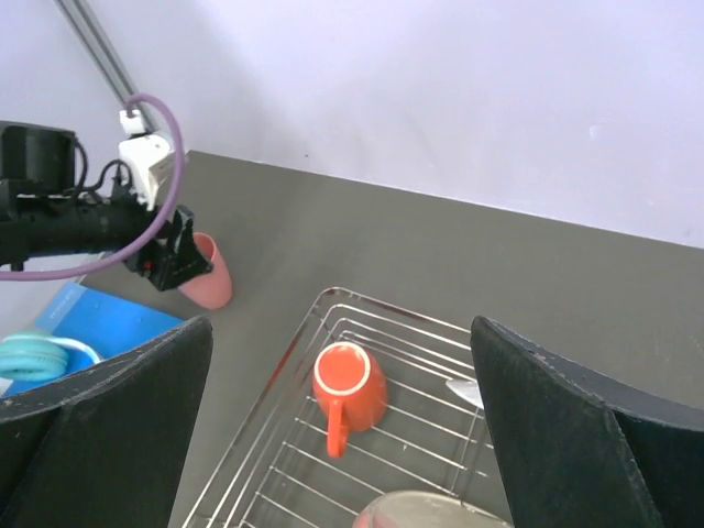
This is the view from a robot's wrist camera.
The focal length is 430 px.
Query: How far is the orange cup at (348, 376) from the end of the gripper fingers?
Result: 29.9 centimetres.
